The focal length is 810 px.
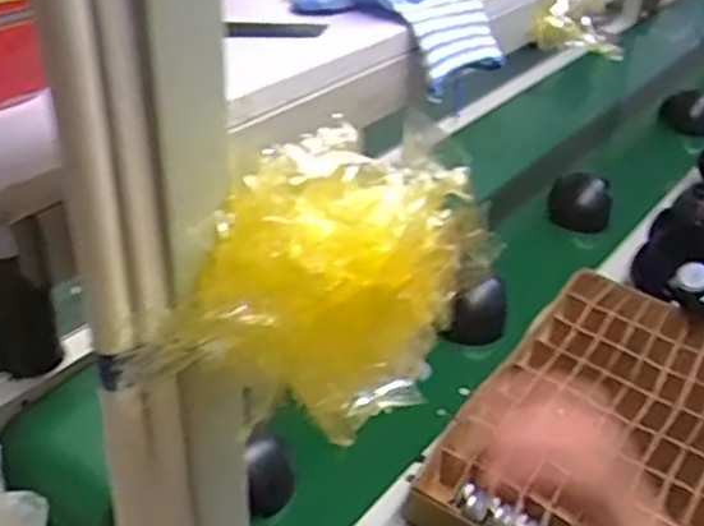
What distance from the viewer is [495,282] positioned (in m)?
1.046

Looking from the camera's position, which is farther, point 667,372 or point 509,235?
point 509,235

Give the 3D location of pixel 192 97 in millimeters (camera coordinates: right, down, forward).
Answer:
(-68, -70, 350)

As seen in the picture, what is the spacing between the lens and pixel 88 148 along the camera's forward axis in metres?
0.335

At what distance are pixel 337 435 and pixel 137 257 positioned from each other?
0.133 meters

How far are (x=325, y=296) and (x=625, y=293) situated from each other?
0.785 meters

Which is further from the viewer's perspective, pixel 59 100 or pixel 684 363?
pixel 684 363

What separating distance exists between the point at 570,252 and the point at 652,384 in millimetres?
443

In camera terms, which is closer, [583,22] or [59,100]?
[59,100]

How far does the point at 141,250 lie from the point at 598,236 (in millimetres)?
1063

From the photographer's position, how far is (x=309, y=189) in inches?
14.22

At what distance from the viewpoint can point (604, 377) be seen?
3.071 feet

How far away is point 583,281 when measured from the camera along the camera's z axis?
1.064 m

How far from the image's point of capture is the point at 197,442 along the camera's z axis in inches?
17.99

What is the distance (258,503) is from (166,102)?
0.579 meters

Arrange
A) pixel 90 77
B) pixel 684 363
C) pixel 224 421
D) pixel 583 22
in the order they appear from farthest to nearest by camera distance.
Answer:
pixel 684 363, pixel 583 22, pixel 224 421, pixel 90 77

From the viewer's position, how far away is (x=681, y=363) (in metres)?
0.954

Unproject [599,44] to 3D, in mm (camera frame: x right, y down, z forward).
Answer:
(219, -194, 712)

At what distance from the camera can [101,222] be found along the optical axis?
356 mm

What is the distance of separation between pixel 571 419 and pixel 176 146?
0.638 metres

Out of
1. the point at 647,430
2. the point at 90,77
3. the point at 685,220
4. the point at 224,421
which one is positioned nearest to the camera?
the point at 90,77

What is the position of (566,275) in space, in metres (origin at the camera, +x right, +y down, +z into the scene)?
(0.366, 0.021, 1.374)

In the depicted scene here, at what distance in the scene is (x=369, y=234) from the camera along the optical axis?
0.337 m
